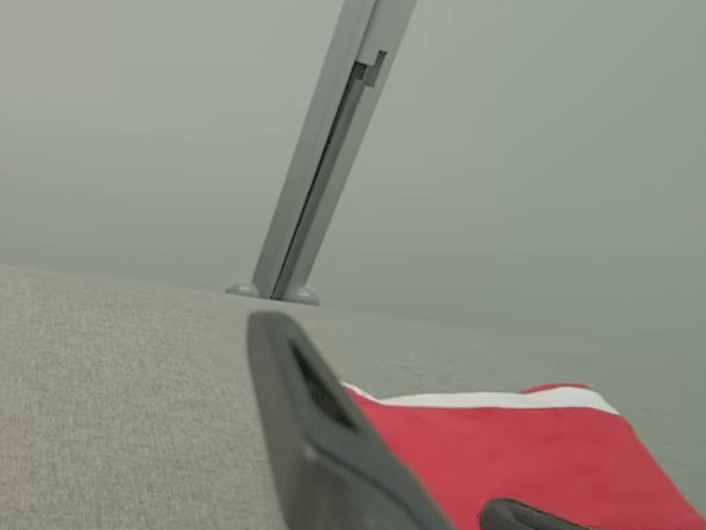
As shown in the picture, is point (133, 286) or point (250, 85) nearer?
point (133, 286)

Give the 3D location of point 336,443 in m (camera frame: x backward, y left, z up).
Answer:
(-0.082, 0.002, -0.019)

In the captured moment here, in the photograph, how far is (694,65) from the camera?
86.8 cm

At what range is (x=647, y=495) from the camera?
338 millimetres

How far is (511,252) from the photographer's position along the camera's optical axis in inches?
35.90

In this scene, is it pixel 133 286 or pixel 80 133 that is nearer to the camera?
pixel 133 286

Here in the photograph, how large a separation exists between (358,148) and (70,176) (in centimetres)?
29.6

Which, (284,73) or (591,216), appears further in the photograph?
(591,216)

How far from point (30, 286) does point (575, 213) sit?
664 mm

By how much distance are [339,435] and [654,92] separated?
863mm

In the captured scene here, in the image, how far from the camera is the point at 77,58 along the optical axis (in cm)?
62.9

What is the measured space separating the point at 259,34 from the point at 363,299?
0.331 meters

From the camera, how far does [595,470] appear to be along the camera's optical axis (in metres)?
0.337

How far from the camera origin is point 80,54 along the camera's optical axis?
0.629 metres

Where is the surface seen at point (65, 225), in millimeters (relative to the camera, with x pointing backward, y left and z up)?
(-700, 281, 37)

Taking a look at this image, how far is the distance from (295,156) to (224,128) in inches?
3.19

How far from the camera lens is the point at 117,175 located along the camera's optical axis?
2.280 ft

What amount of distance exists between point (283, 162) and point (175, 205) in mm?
117

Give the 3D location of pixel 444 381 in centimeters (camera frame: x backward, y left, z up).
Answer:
(-46.2, -4.9, -6.7)

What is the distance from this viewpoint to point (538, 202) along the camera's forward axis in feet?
2.919

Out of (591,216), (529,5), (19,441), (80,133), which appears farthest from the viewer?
(591,216)

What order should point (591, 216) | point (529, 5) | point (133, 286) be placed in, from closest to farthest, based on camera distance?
point (133, 286), point (529, 5), point (591, 216)

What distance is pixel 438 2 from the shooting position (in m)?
0.743
